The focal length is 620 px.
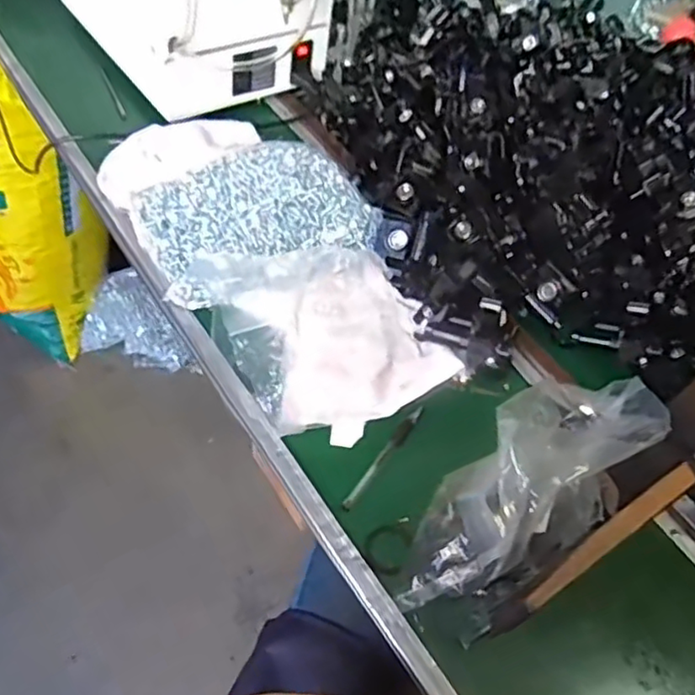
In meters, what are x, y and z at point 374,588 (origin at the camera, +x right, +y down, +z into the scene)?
(0.021, 0.190, 0.463)

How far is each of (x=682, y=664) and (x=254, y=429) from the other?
38.9 cm

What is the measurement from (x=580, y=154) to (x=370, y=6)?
43.1 centimetres

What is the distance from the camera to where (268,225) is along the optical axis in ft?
2.165

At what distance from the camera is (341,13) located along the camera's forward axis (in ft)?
3.187

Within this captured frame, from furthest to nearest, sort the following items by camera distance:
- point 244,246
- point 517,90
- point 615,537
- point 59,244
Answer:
point 59,244 → point 517,90 → point 244,246 → point 615,537

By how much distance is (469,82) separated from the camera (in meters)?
0.799

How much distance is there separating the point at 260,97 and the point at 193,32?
14.5 cm

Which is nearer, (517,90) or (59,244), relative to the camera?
(517,90)

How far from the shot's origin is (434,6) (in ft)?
3.096

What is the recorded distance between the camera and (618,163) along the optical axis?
0.781 metres

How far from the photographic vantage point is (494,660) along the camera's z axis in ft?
1.430

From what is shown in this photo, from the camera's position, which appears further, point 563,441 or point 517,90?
point 517,90

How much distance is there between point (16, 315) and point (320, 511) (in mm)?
1205

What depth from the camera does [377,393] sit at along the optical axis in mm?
580

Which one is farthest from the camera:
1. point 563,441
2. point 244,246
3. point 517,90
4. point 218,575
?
point 218,575

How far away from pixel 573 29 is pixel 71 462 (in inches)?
48.39

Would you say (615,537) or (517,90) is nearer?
(615,537)

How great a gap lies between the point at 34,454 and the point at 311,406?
1023 millimetres

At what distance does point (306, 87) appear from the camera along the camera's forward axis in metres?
0.852

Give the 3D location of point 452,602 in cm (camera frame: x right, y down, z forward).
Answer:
(8.1, 19.9, 46.0)

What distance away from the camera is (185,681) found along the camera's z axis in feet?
3.441

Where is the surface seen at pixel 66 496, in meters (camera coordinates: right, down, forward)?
(-0.621, 0.332, 1.309)
